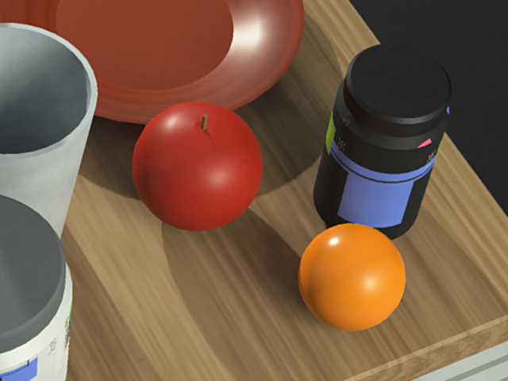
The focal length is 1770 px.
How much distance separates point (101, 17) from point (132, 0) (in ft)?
0.079

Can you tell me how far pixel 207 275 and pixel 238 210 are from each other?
1.58 inches

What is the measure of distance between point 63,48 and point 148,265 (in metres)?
0.135

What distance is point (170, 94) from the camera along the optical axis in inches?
40.51

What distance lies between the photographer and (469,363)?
1757 millimetres

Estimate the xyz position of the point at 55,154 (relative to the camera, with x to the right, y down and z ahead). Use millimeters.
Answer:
(-96, -18, 860)

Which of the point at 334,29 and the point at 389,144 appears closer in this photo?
the point at 389,144

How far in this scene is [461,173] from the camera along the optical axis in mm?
1028

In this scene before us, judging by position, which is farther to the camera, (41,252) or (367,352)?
(367,352)

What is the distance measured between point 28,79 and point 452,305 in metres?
0.261

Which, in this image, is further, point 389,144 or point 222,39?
point 222,39

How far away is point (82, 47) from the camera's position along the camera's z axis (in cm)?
104.6

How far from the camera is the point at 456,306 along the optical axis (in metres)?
0.969

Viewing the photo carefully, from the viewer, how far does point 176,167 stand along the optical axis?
36.65 inches

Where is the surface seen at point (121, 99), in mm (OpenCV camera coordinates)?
(-76, -52, 1016)

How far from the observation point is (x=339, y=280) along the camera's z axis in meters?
0.909

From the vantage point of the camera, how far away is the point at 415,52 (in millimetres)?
933
